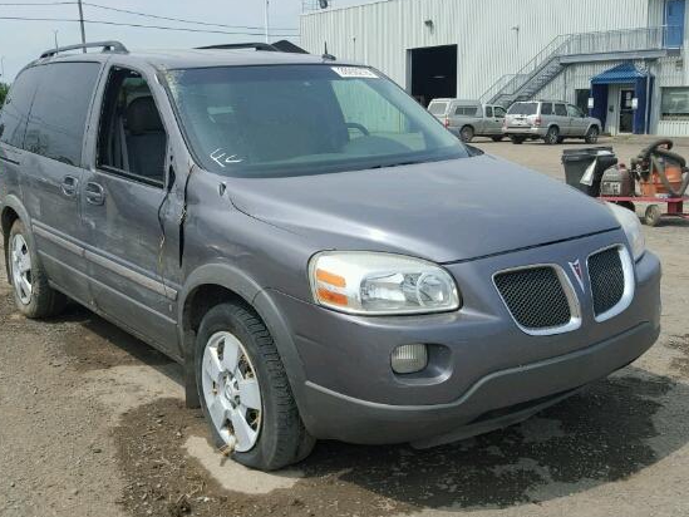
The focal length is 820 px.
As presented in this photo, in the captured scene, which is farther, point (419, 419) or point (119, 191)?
point (119, 191)

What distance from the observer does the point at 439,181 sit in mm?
3950

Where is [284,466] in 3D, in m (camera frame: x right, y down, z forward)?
(-0.27, 0.93, 3.68)

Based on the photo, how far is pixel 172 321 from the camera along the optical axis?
416cm

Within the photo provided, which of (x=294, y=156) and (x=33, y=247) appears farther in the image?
(x=33, y=247)

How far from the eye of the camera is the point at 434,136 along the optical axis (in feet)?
15.9

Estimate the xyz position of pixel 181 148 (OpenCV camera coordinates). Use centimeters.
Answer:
(-81, -54, 406)

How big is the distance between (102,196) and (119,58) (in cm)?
86

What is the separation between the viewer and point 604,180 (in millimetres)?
11109

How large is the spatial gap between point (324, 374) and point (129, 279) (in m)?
1.69

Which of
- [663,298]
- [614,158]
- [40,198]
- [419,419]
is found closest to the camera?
[419,419]

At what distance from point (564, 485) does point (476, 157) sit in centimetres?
190

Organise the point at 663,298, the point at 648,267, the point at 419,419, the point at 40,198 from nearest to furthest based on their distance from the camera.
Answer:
the point at 419,419 → the point at 648,267 → the point at 40,198 → the point at 663,298

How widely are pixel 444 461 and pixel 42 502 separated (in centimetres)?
180

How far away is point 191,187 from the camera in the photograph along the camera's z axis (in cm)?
392

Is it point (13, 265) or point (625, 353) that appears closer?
point (625, 353)

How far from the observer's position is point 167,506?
3475mm

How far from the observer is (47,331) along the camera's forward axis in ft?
19.9

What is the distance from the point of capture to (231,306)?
144 inches

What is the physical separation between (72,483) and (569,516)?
2159 mm

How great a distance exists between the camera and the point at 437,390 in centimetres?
313

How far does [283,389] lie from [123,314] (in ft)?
5.32

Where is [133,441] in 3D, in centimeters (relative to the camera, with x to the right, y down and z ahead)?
(-107, 92, 414)
